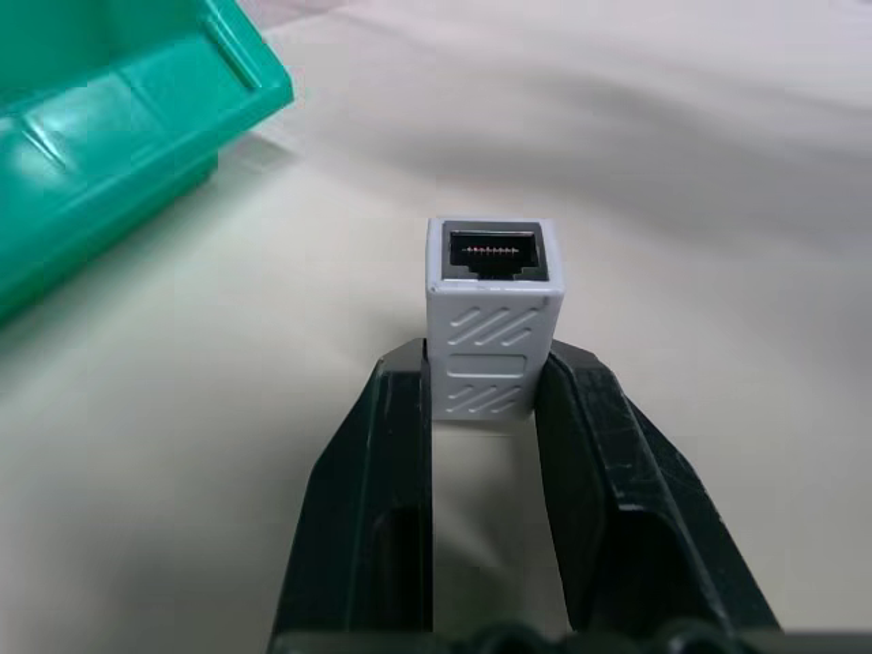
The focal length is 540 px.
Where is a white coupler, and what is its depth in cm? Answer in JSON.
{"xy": [491, 314], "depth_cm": 8.2}
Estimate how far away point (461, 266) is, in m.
0.08
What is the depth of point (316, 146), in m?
0.18
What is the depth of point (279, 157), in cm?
17.9
